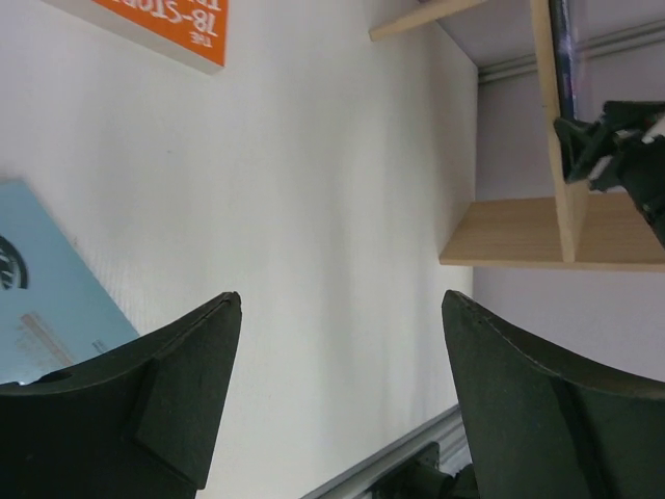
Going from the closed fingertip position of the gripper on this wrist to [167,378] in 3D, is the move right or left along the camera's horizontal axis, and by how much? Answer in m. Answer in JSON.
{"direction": "left", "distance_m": 0.039}

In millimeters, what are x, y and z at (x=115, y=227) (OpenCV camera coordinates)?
(-163, -17, 297)

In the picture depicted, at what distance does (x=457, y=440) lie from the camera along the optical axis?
31.61 inches

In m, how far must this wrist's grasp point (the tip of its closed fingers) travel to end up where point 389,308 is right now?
0.458

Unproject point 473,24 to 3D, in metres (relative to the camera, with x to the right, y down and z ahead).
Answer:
(0.248, -0.412, 0.735)

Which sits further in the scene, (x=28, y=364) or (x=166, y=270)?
(x=166, y=270)

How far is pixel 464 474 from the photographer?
586 millimetres

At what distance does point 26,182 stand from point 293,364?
293 mm

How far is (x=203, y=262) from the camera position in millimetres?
354

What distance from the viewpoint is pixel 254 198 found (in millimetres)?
397

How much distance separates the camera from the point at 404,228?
0.626 metres

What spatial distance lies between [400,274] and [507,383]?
0.534 meters

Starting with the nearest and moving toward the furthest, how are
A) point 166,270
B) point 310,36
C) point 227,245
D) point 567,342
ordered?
1. point 166,270
2. point 227,245
3. point 310,36
4. point 567,342

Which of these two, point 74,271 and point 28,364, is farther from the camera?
point 74,271

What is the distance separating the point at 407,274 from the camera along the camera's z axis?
0.637 m

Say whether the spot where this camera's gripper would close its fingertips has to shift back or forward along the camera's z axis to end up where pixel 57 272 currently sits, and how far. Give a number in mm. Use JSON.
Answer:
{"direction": "forward", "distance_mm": 107}

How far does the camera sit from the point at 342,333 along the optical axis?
1.669ft

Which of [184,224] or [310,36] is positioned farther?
[310,36]

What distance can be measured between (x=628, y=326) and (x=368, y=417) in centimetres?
51.4

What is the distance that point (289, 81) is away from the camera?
432 millimetres

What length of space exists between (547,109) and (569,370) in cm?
50.5

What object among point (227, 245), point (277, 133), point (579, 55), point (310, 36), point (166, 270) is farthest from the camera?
point (579, 55)

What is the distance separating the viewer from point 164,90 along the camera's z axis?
1.063ft

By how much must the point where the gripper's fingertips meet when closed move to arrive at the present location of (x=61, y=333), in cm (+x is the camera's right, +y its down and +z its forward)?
(-17.6, 3.3, 10.5)

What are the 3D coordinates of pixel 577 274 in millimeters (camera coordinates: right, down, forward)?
(456, 47, 767)

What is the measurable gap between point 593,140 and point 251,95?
1.080 feet

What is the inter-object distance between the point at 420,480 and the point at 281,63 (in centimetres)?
60.5
